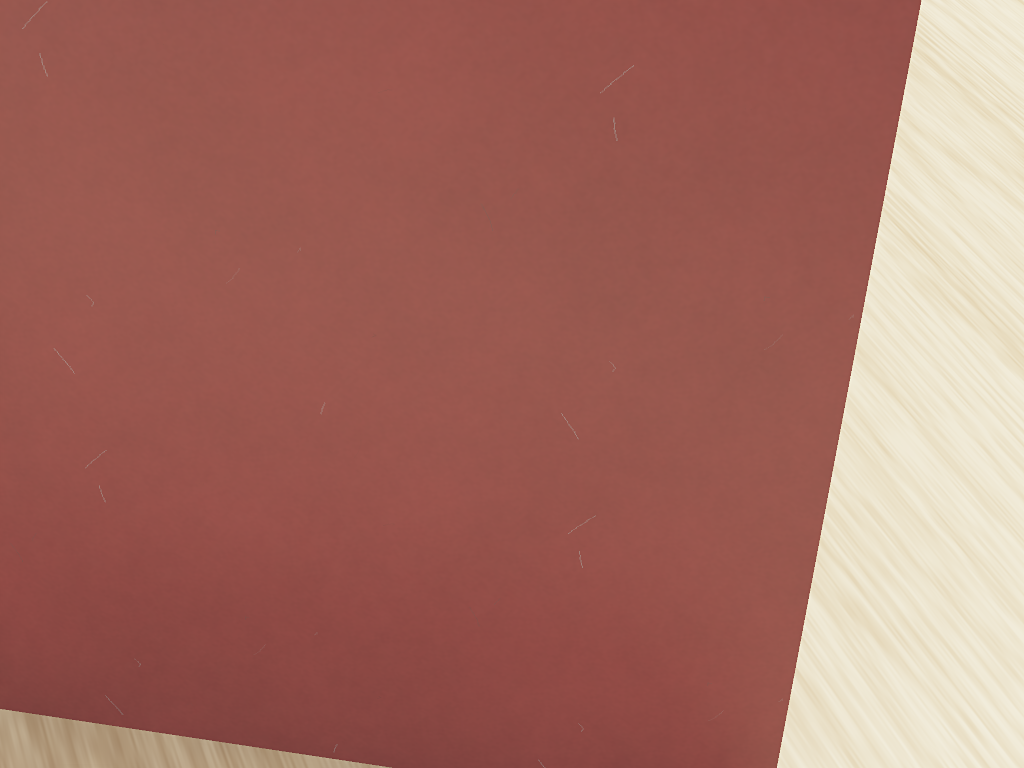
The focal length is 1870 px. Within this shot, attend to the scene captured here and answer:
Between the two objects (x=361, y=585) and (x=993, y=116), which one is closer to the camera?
(x=361, y=585)

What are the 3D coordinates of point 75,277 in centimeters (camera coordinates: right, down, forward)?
(-5.7, -1.4, 24.3)

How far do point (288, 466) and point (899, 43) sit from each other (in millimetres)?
103

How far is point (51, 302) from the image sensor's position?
24.6 cm

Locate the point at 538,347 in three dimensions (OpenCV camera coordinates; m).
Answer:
(0.003, -0.005, 0.238)

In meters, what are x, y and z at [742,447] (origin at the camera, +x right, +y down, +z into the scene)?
(0.030, 0.008, 0.243)

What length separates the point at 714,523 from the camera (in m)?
0.25

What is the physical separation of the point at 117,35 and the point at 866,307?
21.5 centimetres

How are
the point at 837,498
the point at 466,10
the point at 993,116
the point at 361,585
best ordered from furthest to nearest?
1. the point at 993,116
2. the point at 837,498
3. the point at 361,585
4. the point at 466,10

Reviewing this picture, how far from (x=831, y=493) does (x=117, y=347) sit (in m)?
0.15

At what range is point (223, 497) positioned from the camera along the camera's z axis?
26.3 cm

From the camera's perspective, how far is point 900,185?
43.4 centimetres

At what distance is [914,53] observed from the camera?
48.4 centimetres

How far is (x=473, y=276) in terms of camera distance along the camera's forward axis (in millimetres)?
233

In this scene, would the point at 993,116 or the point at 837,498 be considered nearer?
the point at 837,498

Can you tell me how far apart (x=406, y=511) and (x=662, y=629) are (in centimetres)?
4.0

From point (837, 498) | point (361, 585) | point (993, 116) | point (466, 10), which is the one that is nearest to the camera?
point (466, 10)

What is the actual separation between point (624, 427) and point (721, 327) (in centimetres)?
2.1

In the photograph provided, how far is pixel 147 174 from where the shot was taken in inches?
9.11

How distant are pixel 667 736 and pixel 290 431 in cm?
7.5

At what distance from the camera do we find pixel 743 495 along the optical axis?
248 millimetres

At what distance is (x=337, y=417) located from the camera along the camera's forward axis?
251mm

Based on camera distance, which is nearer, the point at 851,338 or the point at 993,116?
the point at 851,338
